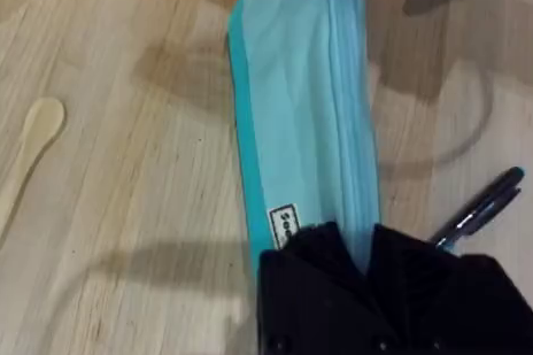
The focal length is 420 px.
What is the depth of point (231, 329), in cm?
26.0
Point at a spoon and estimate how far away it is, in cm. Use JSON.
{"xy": [18, 167], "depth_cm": 28.0}
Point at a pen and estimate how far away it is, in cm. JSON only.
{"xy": [480, 206], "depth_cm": 26.9}
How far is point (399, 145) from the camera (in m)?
0.287
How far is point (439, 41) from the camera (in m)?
0.304
